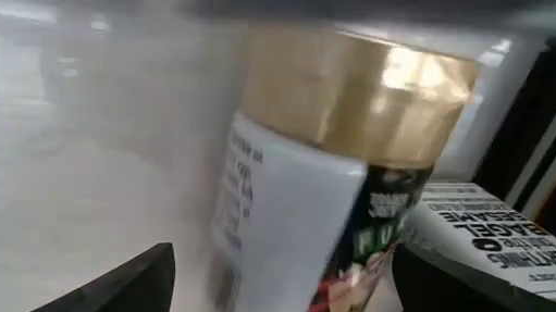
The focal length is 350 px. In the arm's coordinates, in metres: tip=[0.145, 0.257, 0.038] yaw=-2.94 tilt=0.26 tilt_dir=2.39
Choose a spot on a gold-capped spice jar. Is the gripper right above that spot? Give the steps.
Gold-capped spice jar: pixel (318, 207)
Where the gripper would land: (286, 257)
Error right in the image ≈ 0.004 m
Error up in the image ≈ 0.026 m
Image right, in the arm's axes = (cos(yaw), sin(yaw)) = (cos(-2.94), sin(-2.94)) = (-0.980, -0.200)
Image up, in the arm's axes = (-sin(yaw), cos(yaw)) = (0.200, -0.980)
Move = error right × image right + error up × image up = 0.004 × (-0.980, -0.200) + 0.026 × (0.200, -0.980) = (0.001, -0.026) m
Goal = tip + move = (0.145, 0.257) + (0.001, -0.026) = (0.146, 0.231) m
Distance to move = √(0.001² + (-0.026)²) = 0.026 m
Lined up (within 0.02 m)? 0.026 ≥ 0.02, so no
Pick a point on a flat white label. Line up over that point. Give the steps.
Flat white label: pixel (496, 241)
Where the gripper would land: (286, 257)
Error right in the image ≈ 0.071 m
Error up in the image ≈ 0.000 m
Image right, in the arm's axes = (cos(yaw), sin(yaw)) = (cos(-2.94), sin(-2.94)) = (-0.980, -0.200)
Image up, in the arm's axes = (-sin(yaw), cos(yaw)) = (0.200, -0.980)
Move = error right × image right + error up × image up = 0.071 × (-0.980, -0.200) + 0.000 × (0.200, -0.980) = (-0.070, -0.014) m
Goal = tip + move = (0.145, 0.257) + (-0.070, -0.014) = (0.075, 0.243) m
Distance to move = √((-0.070)² + (-0.014)²) = 0.071 m
Lined up to begin with (within 0.02 m)? 0.071 ≥ 0.02, so no
